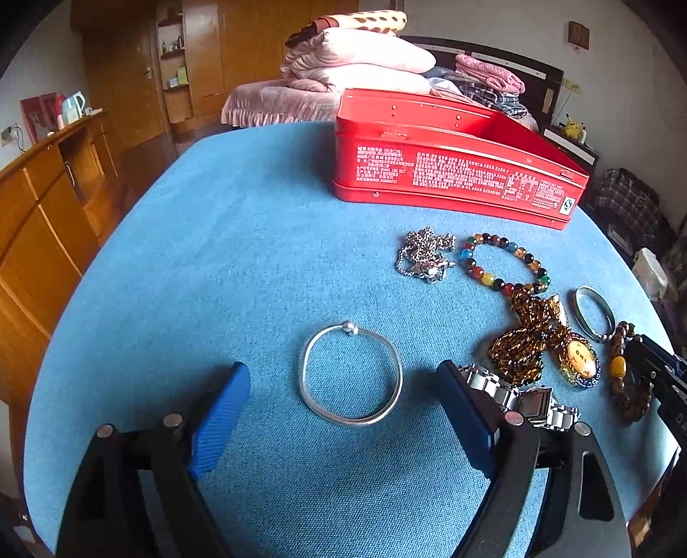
Depth of point x=566, y=360 from the viewer? (in mm)
~107 millimeters

Point to the steel watch, then give the depth in mm.
x=531, y=405, 88 millimeters

Point to the blue cloth table.
x=212, y=256

Where in the image can you see the open red tin?
x=452, y=169

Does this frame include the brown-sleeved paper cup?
no

